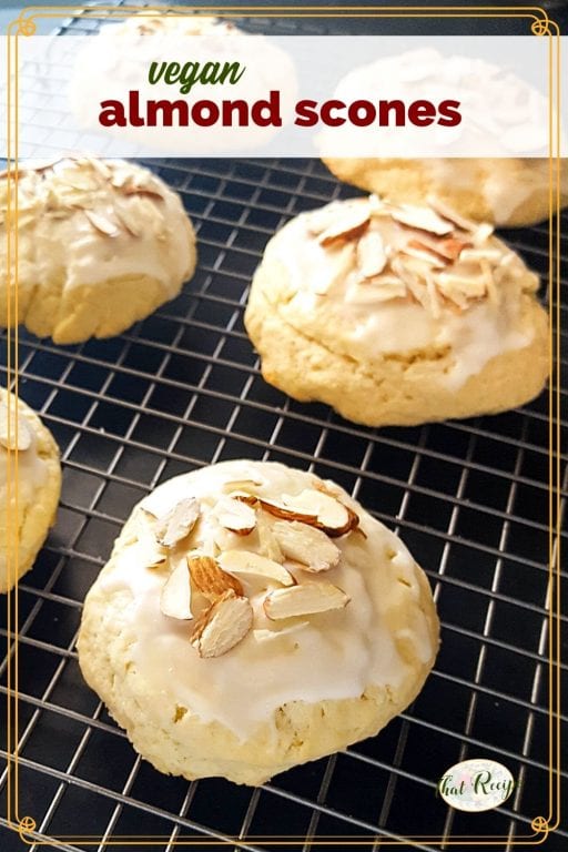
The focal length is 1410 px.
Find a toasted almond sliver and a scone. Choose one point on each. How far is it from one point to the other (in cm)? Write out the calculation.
Toasted almond sliver: at (310, 510), depth ≈ 28.1 cm
Scone: at (254, 624), depth ≈ 26.5 cm
Offset in the image plane ≈ 2.3 cm
Depth offset = 28.1 - 26.5 = 1.6 cm
Total distance = sqrt(offset in the image plane^2 + depth offset^2) = sqrt(2.3^2 + 1.6^2) = 2.8 cm
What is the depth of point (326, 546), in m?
0.272
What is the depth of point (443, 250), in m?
0.328
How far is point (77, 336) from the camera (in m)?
0.344
